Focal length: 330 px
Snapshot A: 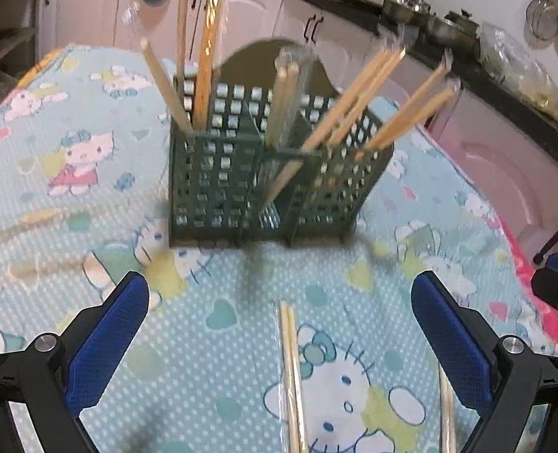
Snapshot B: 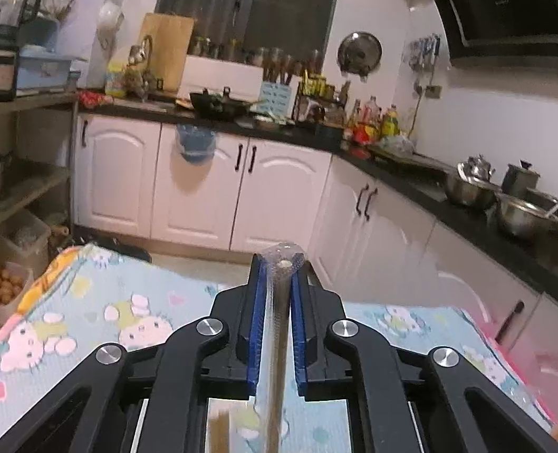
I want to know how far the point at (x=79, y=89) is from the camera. 133.8 cm
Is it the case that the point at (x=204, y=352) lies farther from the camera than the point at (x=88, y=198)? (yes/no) no
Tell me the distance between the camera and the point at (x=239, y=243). 166.9 cm
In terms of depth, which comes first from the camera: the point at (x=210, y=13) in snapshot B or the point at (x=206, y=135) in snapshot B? the point at (x=206, y=135) in snapshot B
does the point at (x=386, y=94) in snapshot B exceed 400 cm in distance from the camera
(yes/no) no
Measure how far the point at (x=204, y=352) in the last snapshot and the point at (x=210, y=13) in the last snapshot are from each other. 224.0 cm
